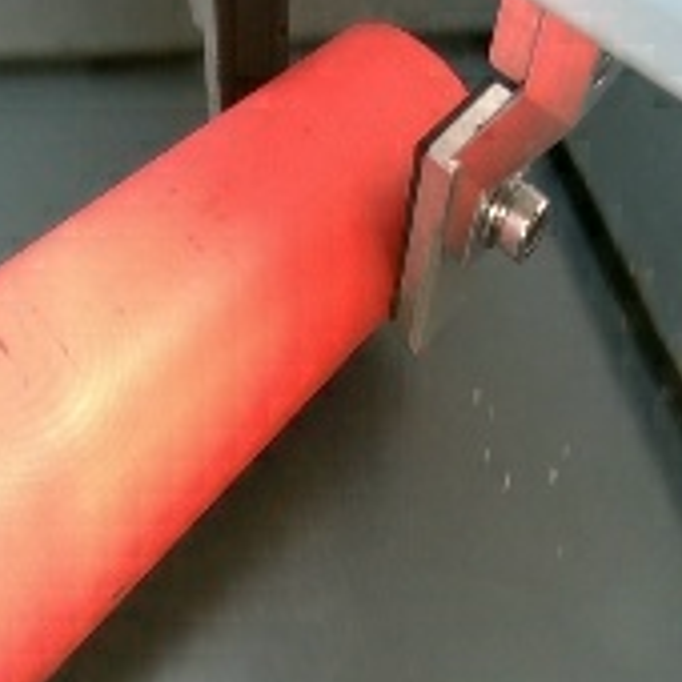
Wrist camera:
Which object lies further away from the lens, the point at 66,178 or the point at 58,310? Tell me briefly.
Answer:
The point at 66,178 is deeper.
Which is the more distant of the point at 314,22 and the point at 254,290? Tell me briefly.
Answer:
It would be the point at 314,22.
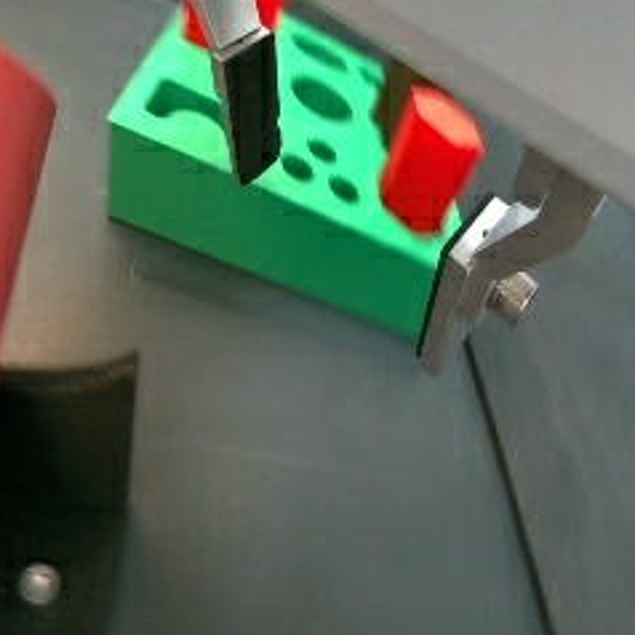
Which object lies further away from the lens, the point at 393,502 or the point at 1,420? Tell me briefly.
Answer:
The point at 393,502 is deeper.
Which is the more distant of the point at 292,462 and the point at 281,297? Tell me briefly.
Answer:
It would be the point at 281,297.
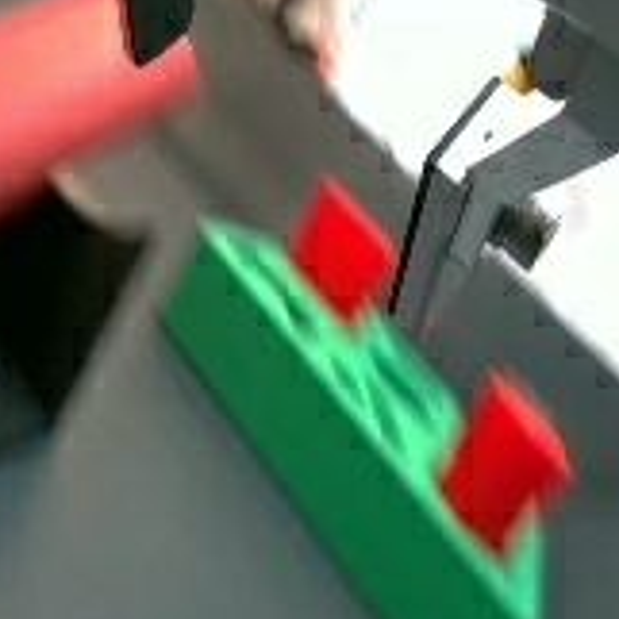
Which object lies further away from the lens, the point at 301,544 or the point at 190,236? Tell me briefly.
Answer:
The point at 190,236 is deeper.
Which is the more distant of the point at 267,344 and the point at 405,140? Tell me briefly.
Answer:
It would be the point at 405,140.
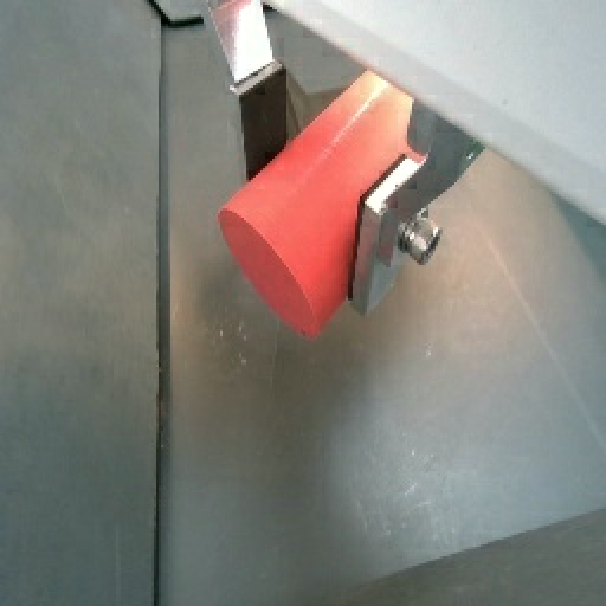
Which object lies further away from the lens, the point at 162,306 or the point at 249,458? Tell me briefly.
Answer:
The point at 162,306 is deeper.
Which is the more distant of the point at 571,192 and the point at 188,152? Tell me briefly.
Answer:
It would be the point at 188,152.
